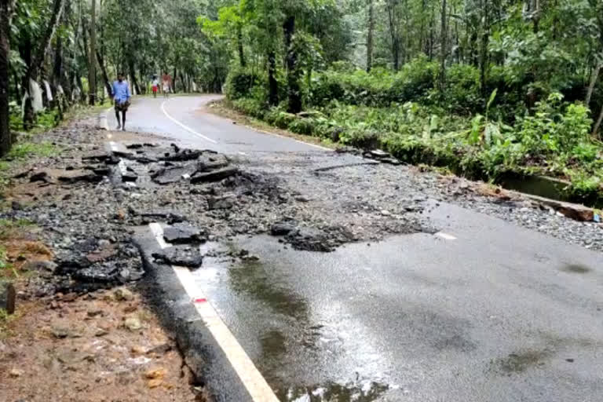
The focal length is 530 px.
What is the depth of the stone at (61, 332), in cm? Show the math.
Endpoints: (51, 331), (70, 331)
Actual size ~ 15.0 cm
Apparent size = 70 - 51 = 19 px
Depth = focal length * actual size / apparent size = 530 * 15.0 / 19 = 418.4 cm
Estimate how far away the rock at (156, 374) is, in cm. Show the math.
Endpoints: (144, 375), (166, 372)
Actual size ~ 15.5 cm
Apparent size = sqrt((166 - 144)**2 + (375 - 372)**2) = 22 px
Depth = focal length * actual size / apparent size = 530 * 15.5 / 22 = 373.4 cm
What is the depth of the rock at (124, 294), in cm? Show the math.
Endpoints: (113, 293), (133, 294)
Actual size ~ 18.2 cm
Apparent size = sqrt((133 - 113)**2 + (294 - 293)**2) = 20 px
Depth = focal length * actual size / apparent size = 530 * 18.2 / 20 = 482.3 cm
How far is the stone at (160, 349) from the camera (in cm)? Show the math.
Endpoints: (146, 352), (172, 346)
Actual size ~ 19.4 cm
Apparent size = sqrt((172 - 146)**2 + (352 - 346)**2) = 27 px
Depth = focal length * actual size / apparent size = 530 * 19.4 / 27 = 380.8 cm
